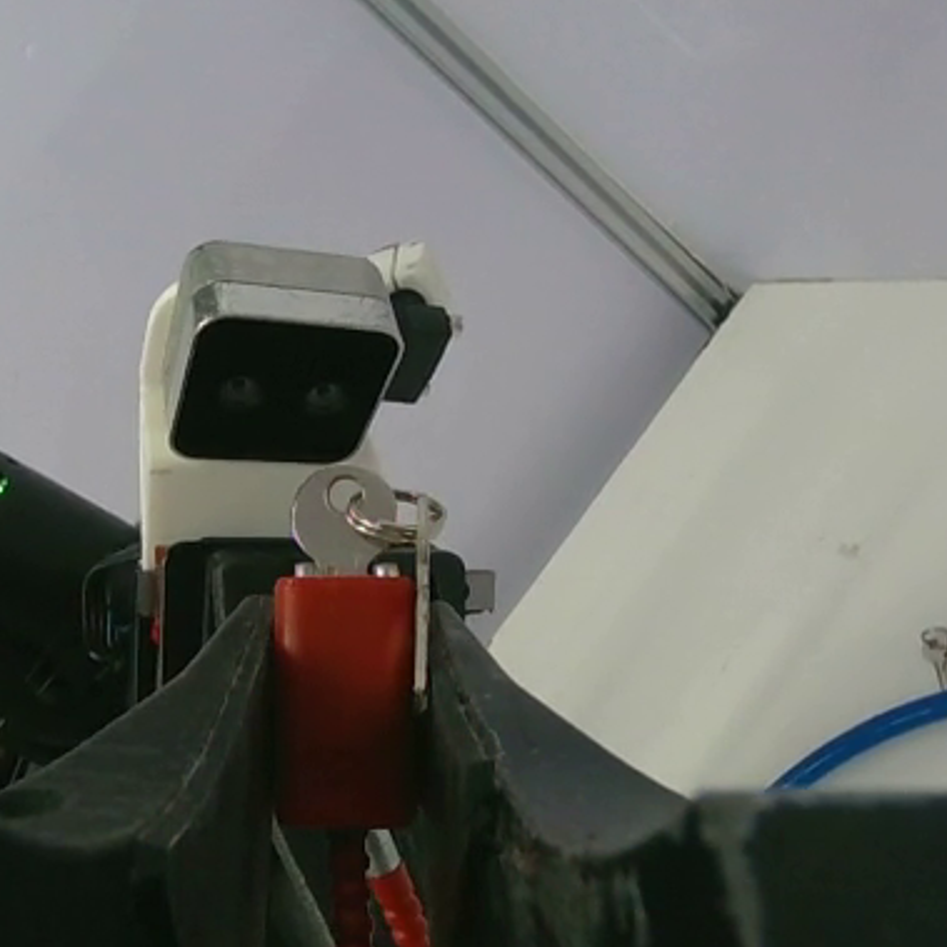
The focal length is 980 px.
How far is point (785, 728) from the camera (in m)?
0.553
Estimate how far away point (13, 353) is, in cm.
77.7
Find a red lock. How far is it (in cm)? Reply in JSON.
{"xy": [341, 628], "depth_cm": 12.1}
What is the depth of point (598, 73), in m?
0.711
